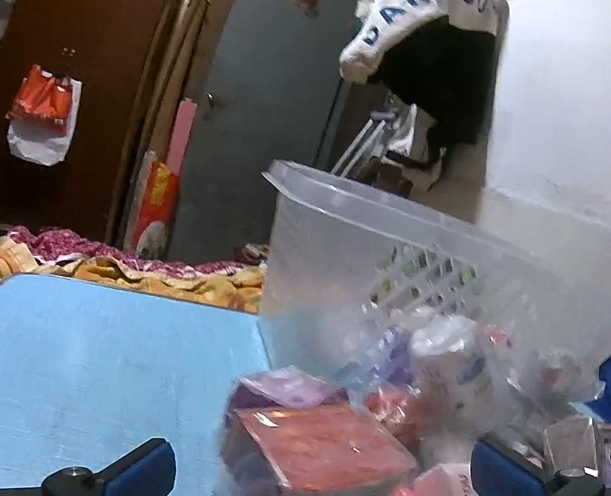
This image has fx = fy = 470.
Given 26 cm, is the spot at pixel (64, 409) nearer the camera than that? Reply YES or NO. YES
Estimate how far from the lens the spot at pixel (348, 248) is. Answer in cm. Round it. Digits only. 25
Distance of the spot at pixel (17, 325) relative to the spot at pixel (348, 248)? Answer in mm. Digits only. 212
